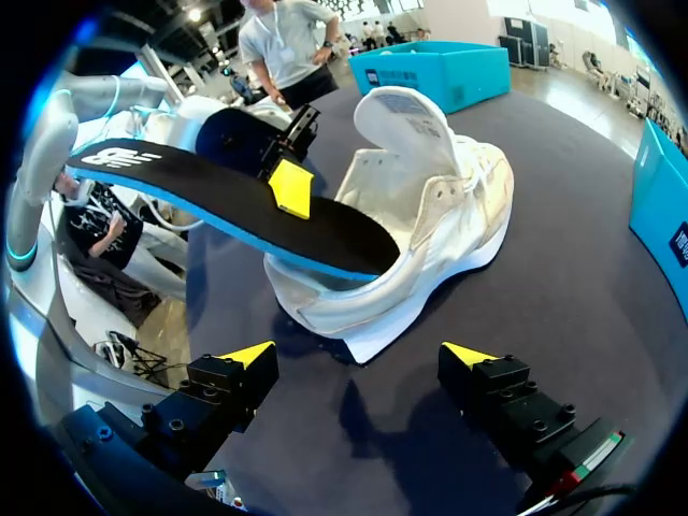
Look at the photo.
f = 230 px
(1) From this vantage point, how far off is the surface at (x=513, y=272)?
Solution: 190 millimeters
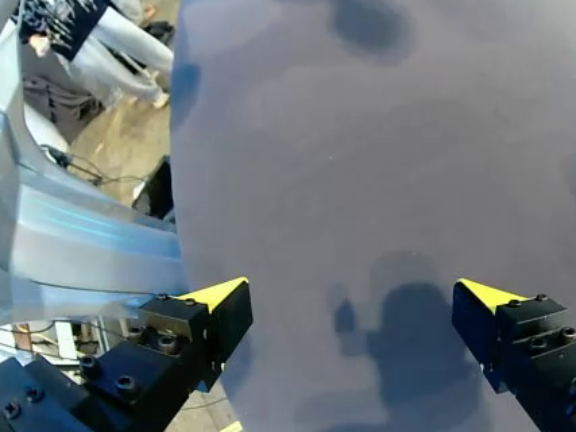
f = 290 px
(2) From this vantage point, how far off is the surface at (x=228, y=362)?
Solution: 335 millimeters
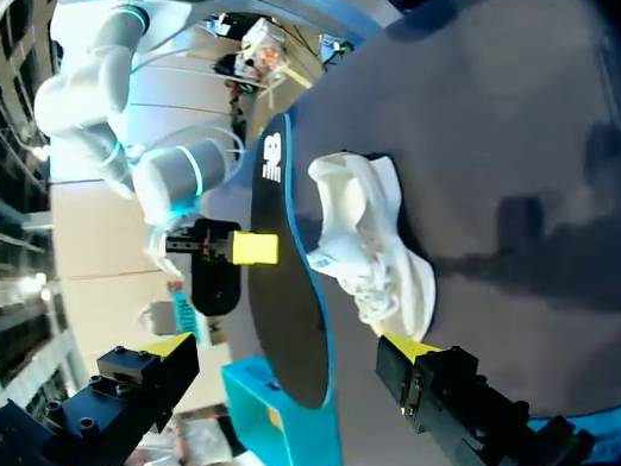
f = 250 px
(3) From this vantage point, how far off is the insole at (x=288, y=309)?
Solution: 183 millimeters
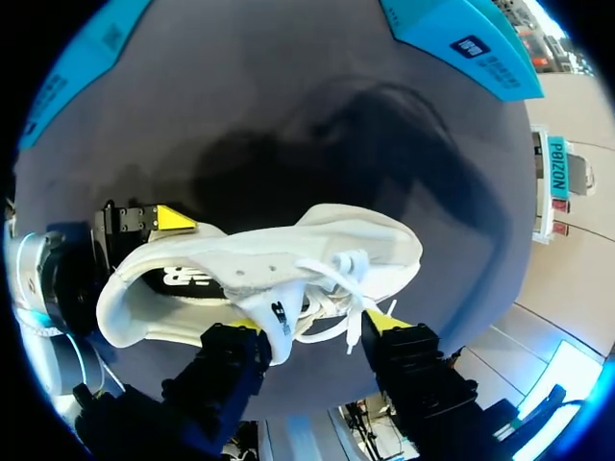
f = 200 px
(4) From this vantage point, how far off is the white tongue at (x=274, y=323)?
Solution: 95 millimeters
